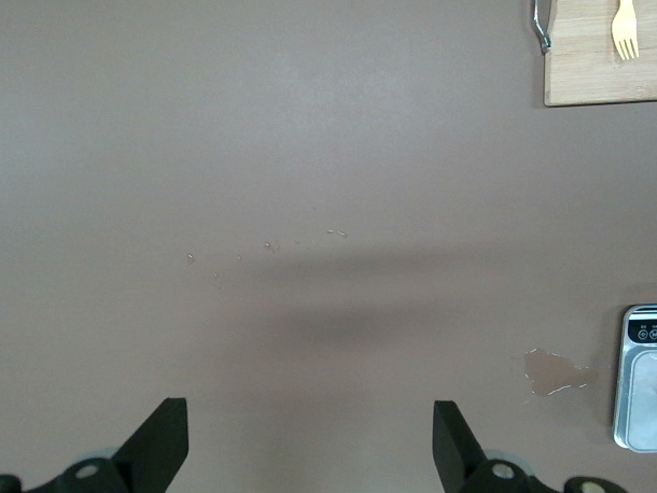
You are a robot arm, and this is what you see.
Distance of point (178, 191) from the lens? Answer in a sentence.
I'd say 53.4 cm.
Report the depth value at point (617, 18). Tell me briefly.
Approximately 46.0 cm.
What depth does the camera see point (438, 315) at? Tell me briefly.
54.9 cm or so.
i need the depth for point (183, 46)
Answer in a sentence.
The camera is 50.2 cm from point (183, 46).
